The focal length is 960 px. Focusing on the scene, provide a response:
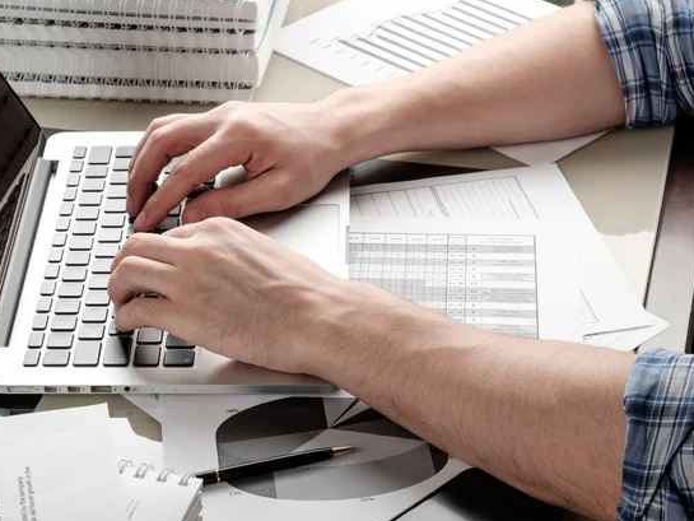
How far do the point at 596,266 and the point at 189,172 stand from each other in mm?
398

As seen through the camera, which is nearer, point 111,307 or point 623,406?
point 623,406

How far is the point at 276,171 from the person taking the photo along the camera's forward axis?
37.2 inches

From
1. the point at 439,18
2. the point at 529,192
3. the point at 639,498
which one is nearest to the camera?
the point at 639,498

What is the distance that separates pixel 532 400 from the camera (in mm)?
719

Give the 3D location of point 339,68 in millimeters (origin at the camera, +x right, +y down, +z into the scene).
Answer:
(-9, -231, 1151)

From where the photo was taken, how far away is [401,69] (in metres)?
1.14

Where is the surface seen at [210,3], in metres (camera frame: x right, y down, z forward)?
(-0.15, -0.28, 1.04)

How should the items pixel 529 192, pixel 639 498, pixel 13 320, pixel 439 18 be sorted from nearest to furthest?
pixel 639 498 < pixel 13 320 < pixel 529 192 < pixel 439 18

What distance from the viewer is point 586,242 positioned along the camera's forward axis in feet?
3.05

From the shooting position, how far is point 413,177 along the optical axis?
1.02 meters

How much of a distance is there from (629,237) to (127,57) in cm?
59

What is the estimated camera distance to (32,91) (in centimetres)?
112

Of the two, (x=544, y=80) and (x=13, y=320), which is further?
(x=544, y=80)

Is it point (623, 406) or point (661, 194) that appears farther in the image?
point (661, 194)

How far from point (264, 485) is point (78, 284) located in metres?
0.28

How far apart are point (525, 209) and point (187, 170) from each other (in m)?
0.34

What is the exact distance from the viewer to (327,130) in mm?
984

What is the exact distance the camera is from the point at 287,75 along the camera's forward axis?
114cm

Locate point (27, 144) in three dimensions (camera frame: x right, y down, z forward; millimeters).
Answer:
(-323, -117, 966)

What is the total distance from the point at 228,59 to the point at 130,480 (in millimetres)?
557

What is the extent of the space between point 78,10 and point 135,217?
277mm

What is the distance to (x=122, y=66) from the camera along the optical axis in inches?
43.3
